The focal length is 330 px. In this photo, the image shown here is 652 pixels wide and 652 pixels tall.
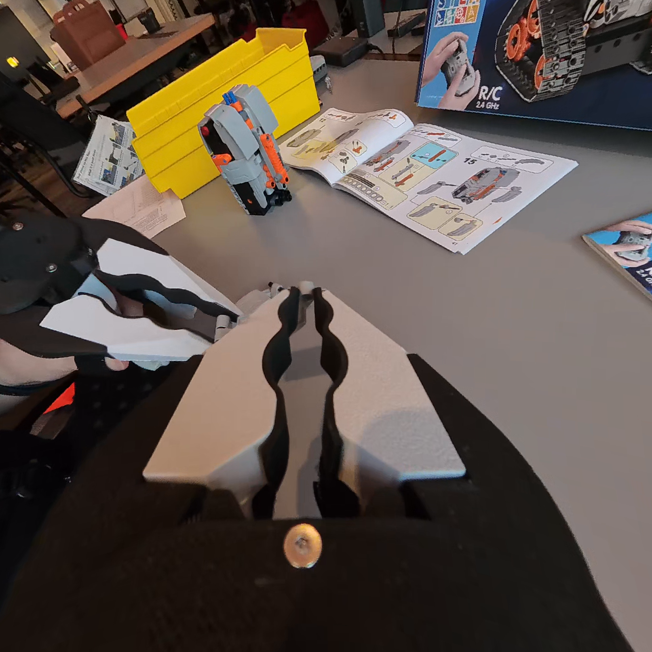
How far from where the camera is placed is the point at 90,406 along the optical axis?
264mm

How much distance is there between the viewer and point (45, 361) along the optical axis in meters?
0.216

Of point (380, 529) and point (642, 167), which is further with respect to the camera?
point (642, 167)

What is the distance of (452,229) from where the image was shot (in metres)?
0.272

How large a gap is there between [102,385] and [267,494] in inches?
7.24

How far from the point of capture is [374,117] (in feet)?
1.308

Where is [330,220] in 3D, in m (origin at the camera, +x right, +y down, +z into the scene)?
(0.004, -0.110, 0.338)

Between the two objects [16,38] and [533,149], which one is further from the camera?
[16,38]

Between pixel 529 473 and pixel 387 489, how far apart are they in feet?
0.095

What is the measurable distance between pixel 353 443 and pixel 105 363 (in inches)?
7.93

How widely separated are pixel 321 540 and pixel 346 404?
0.032 m

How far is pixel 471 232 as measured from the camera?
0.863 feet

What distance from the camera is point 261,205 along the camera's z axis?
37.7 centimetres

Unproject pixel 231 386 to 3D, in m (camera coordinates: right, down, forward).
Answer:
(-0.025, 0.016, 0.084)

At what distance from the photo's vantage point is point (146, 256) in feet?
0.649

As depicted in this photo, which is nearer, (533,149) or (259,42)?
(533,149)

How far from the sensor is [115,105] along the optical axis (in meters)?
1.420

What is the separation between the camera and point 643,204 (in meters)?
0.230

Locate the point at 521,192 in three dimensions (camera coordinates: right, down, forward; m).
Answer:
(0.156, -0.107, 0.269)

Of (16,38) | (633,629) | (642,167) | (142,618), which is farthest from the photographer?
(16,38)

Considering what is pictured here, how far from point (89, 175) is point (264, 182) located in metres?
1.359

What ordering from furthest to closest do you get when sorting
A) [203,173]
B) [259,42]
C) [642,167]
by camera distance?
1. [259,42]
2. [203,173]
3. [642,167]

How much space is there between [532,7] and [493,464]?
0.357 meters
